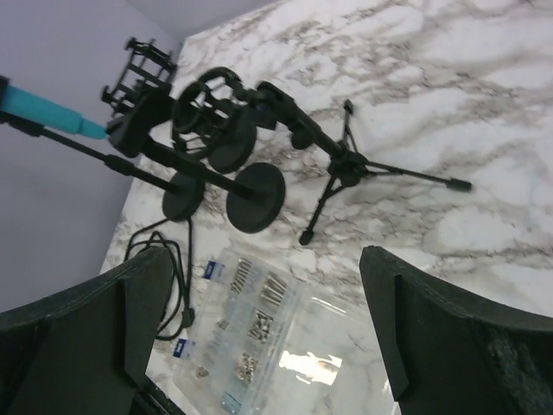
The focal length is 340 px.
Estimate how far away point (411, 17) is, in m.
0.436
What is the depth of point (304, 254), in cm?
43.3
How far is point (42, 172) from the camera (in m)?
0.708
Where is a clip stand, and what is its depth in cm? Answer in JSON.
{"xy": [257, 189], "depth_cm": 49.7}
